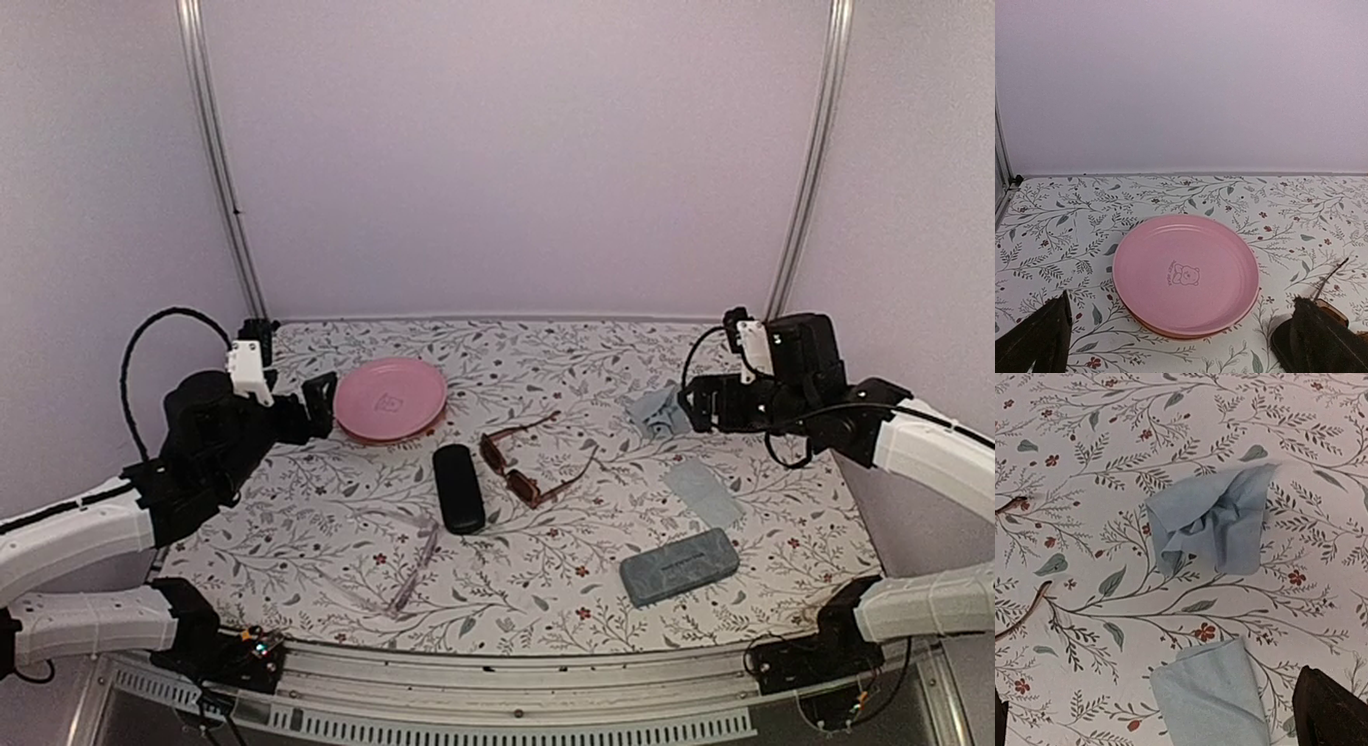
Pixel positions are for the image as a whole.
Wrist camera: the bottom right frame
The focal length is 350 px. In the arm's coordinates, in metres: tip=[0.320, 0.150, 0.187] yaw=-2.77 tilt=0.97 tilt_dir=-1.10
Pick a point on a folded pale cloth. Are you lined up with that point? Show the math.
Folded pale cloth: at (1216, 706)
Going straight down, the gripper lands at: (1184, 699)
Offset right in the image ≈ 0.024 m
Offset up in the image ≈ -0.008 m
Image right, in the arm's axes = (cos(yaw), sin(yaw)) = (cos(-2.77), sin(-2.77)) = (-0.932, -0.363)
Image up, in the arm's axes = (-sin(yaw), cos(yaw)) = (0.363, -0.932)
Move = offset right × image right + offset up × image up = 0.024 × (-0.932, -0.363) + (-0.008) × (0.363, -0.932) = (-0.025, -0.001) m
Goal = tip + move = (0.320, 0.150) + (-0.025, -0.001) = (0.295, 0.149) m
Length of the move = √((-0.025)² + (-0.001)²) = 0.025 m
Lined up (within 0.02 m)? 0.025 ≥ 0.02, so no
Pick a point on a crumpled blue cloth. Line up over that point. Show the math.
Crumpled blue cloth: at (1211, 520)
Going straight down, the gripper lands at: (1184, 699)
Offset right in the image ≈ 0.033 m
Offset up in the image ≈ 0.143 m
Image right, in the arm's axes = (cos(yaw), sin(yaw)) = (cos(-2.77), sin(-2.77)) = (-0.932, -0.363)
Image up, in the arm's axes = (-sin(yaw), cos(yaw)) = (0.363, -0.932)
Move = offset right × image right + offset up × image up = 0.033 × (-0.932, -0.363) + 0.143 × (0.363, -0.932) = (0.021, -0.145) m
Goal = tip + move = (0.320, 0.150) + (0.021, -0.145) = (0.341, 0.005) m
Length of the move = √(0.021² + (-0.145)²) = 0.147 m
Lined up already (within 0.02 m)? 0.147 ≥ 0.02, so no
